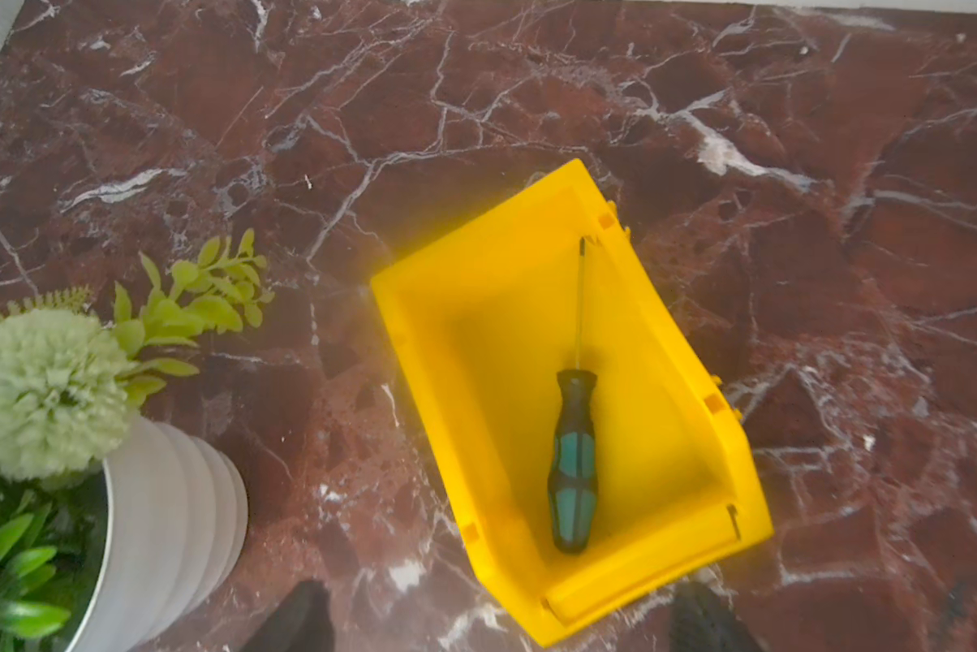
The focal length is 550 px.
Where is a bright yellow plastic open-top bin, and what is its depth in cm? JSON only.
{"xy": [477, 304], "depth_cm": 33.9}
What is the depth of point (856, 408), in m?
0.28
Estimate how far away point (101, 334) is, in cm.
23.6
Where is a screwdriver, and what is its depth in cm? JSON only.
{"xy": [570, 486], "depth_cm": 27.5}
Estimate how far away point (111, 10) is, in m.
0.51
